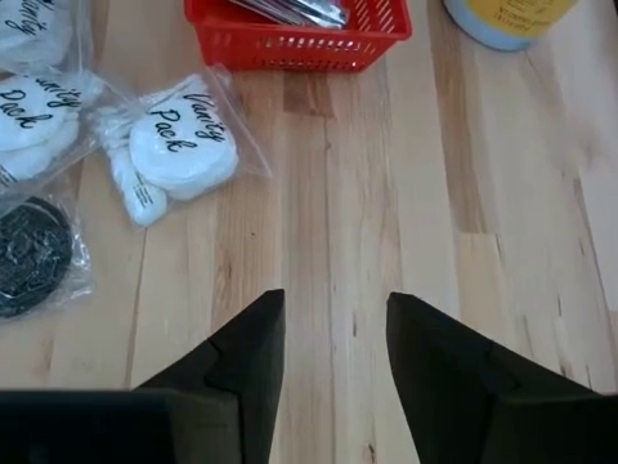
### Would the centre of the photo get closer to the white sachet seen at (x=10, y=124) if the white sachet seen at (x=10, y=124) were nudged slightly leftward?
No.

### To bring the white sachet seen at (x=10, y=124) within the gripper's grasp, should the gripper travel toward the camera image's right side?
No.

